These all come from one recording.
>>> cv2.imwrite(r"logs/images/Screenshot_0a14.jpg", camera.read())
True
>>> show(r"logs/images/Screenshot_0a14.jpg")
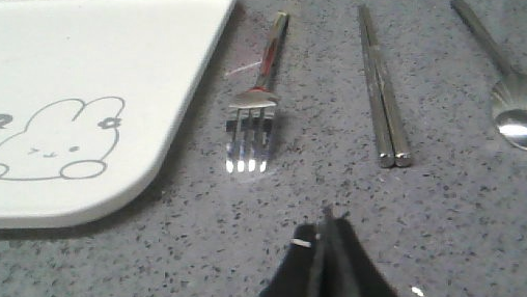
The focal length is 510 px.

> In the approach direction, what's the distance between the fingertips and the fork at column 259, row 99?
approx. 5.5 in
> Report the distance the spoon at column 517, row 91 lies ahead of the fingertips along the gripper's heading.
approx. 6.0 in
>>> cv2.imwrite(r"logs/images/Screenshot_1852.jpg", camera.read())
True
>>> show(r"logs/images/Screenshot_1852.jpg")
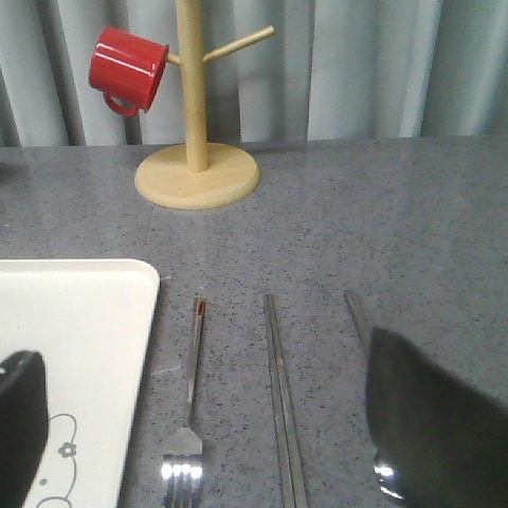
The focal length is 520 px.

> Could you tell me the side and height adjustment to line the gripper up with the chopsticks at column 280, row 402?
right 2.0 in, down 6.2 in
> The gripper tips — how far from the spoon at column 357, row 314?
approx. 13.0 in
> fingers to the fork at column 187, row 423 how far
approx. 9.8 in
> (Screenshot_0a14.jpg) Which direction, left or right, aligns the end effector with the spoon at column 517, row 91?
right
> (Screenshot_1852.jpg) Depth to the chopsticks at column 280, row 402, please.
approx. 14.1 in
